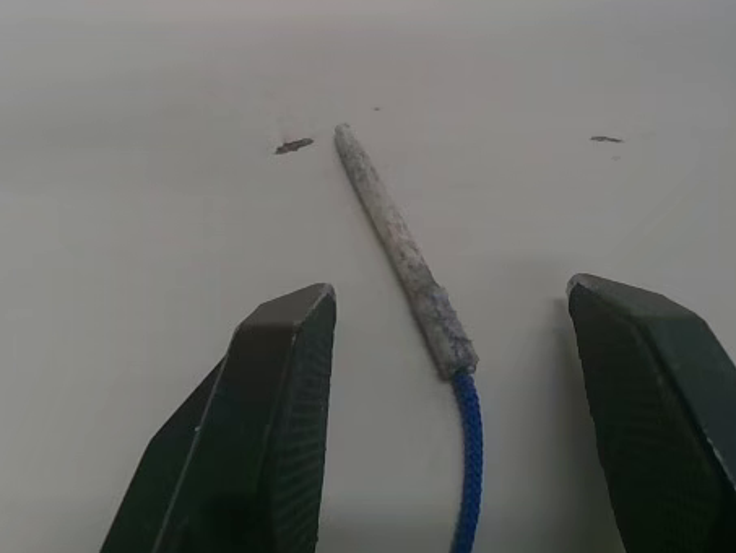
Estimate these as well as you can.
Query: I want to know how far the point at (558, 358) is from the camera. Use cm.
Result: ~10.0 centimetres
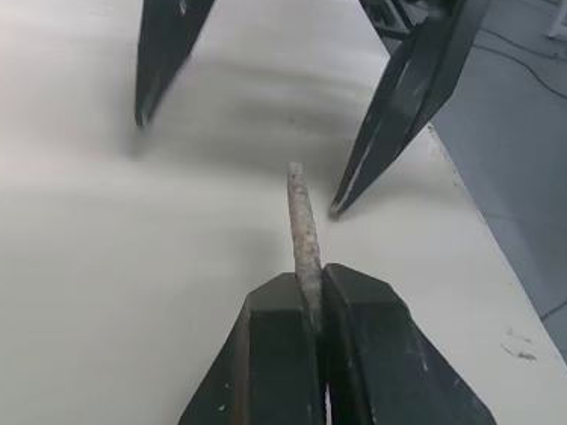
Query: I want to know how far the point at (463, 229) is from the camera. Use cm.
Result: ~16.1 centimetres
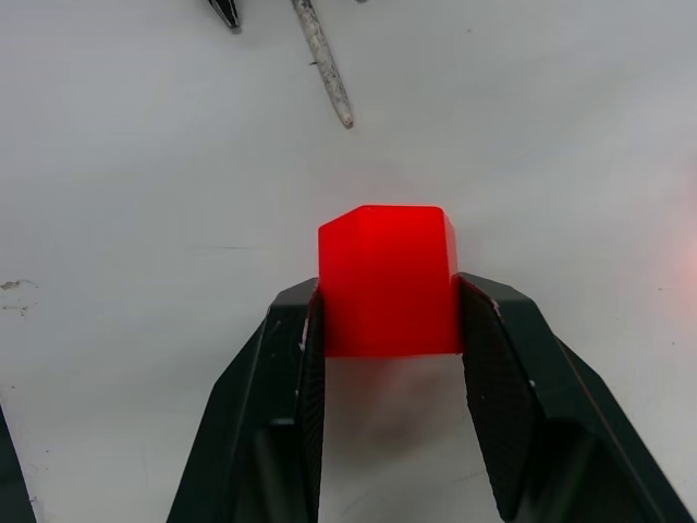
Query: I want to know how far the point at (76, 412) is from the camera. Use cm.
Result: ~9.4 centimetres
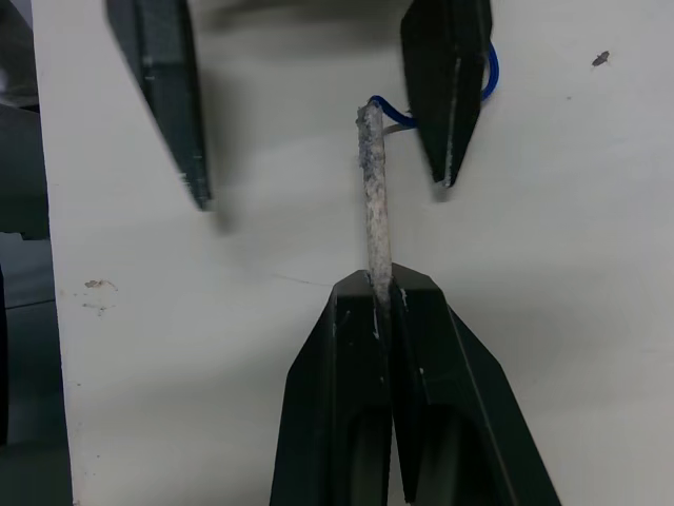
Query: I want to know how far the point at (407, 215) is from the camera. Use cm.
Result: ~10.7 centimetres
